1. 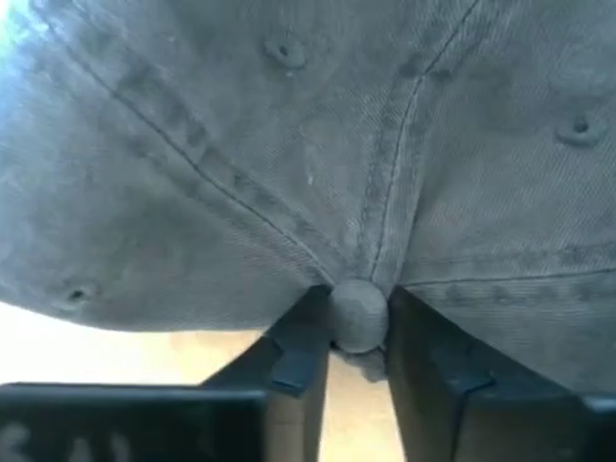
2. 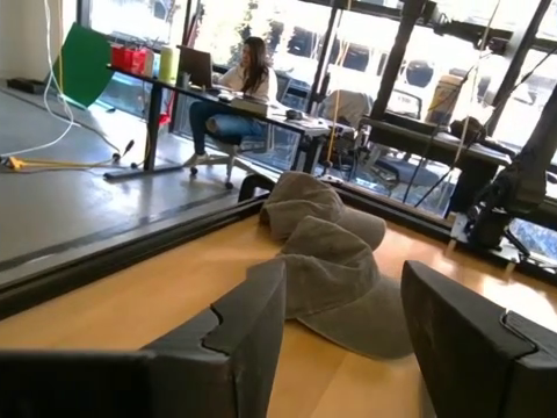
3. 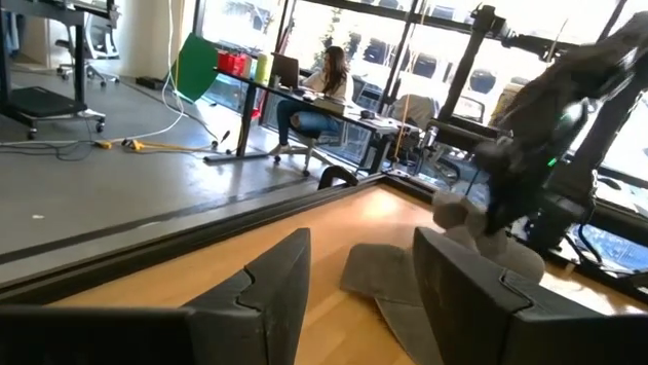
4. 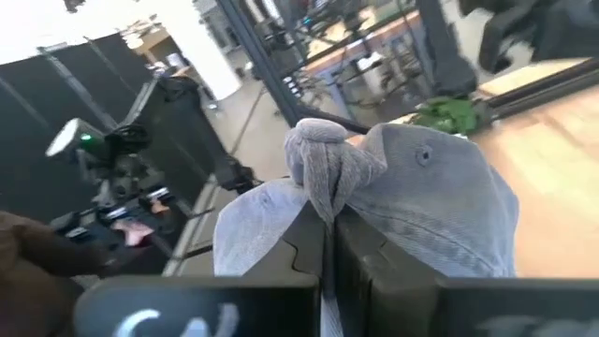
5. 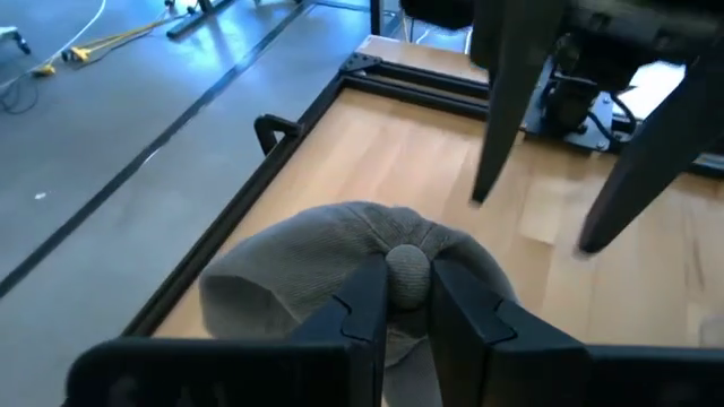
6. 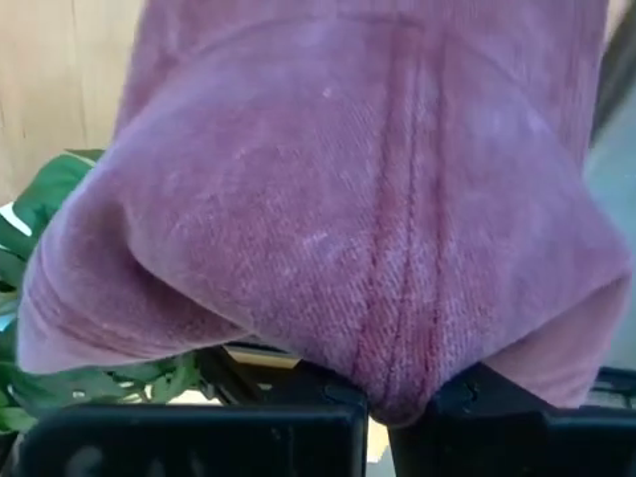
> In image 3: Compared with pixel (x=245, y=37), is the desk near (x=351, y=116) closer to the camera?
Yes.
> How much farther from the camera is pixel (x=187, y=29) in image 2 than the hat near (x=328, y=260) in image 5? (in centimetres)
385.6 centimeters.
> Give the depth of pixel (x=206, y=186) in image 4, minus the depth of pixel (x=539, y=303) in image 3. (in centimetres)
351.3 centimeters.
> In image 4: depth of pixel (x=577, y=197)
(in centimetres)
47.2 centimeters.
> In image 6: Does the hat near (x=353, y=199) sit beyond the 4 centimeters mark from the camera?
Yes.
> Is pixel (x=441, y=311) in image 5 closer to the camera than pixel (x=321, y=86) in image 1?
Yes.
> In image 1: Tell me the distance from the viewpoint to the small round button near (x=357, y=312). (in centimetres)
9.2 centimeters.
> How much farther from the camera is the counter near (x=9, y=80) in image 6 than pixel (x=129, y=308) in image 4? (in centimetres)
19.9 centimeters.
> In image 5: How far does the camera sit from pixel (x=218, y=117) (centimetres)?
212.1 centimeters.
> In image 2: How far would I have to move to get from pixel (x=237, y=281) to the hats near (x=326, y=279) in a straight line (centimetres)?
10.6 centimeters.
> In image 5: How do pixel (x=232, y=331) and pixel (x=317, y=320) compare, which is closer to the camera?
Pixel (x=317, y=320).
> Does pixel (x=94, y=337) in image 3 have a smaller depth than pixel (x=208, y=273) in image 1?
Yes.
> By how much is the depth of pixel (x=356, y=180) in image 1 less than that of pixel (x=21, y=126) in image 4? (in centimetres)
190.6 centimeters.
